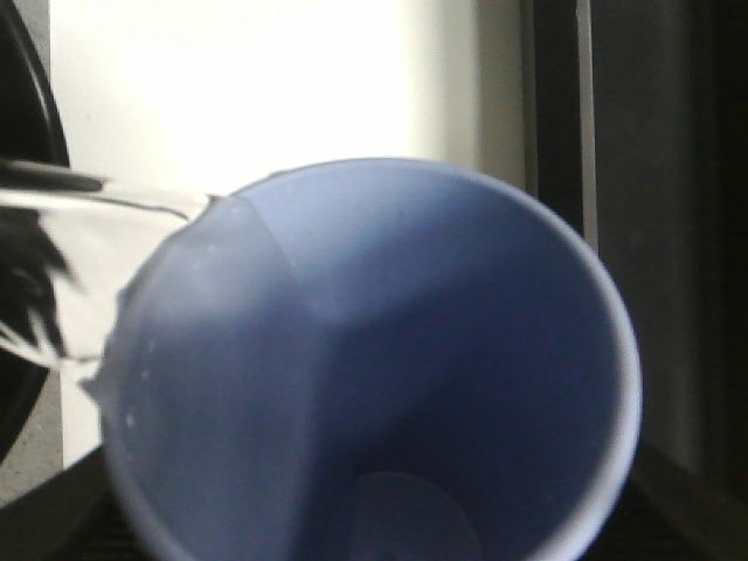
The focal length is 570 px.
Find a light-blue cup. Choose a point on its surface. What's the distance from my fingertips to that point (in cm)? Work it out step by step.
Where the fingertips would meet: at (382, 423), depth: about 11.7 cm
Light-blue cup: at (375, 362), depth: about 14.5 cm
Forward = object depth - fingertip depth = 14.5 - 11.7 = 2.8 cm
Right of the fingertips: about -0.1 cm
Down from the fingertips: about -0.8 cm
Distance = sqrt(forward^2 + right^2 + down^2) = sqrt(2.8^2 + (-0.1)^2 + (-0.8)^2) = 2.9 cm
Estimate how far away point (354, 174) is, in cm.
11.6
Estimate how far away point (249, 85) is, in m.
0.361
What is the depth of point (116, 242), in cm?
16.9
